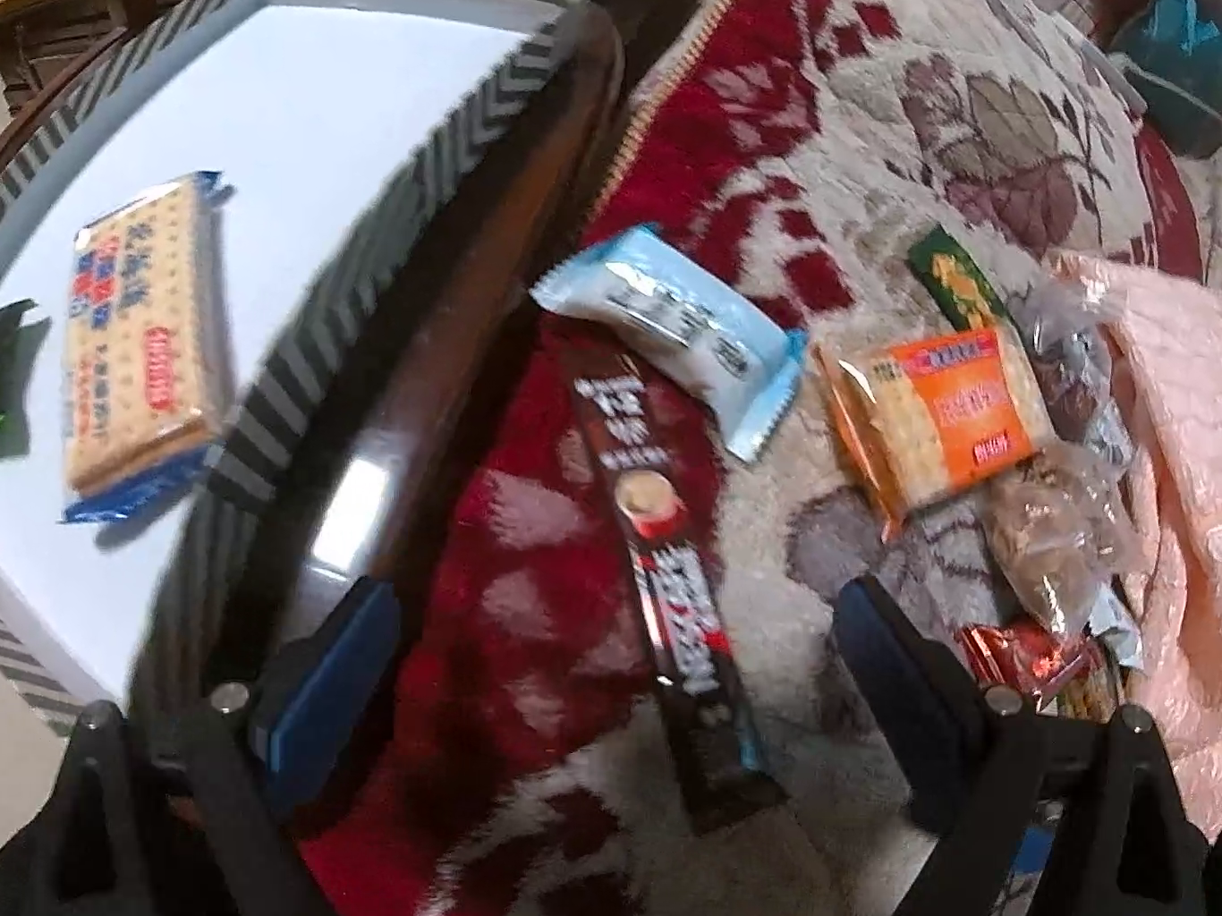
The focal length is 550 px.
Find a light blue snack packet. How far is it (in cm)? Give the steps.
Pixel: (674, 312)
Opposite edges: (584, 250), (788, 408)
Span in the image = sqrt((788 - 584)^2 + (408 - 250)^2) = 258 px
True span ≈ 8.4 cm
Distance from the camera = focal length * true span / span in the image = 550 * 8.4 / 258 = 17.9 cm
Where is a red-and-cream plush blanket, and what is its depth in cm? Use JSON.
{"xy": [863, 90], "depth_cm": 27.7}
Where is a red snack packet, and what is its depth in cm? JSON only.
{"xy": [1022, 656], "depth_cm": 14.2}
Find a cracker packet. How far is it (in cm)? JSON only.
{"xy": [928, 418], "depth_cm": 16.9}
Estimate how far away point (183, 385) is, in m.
0.113
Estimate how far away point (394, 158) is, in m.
0.175
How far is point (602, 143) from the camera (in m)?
0.225
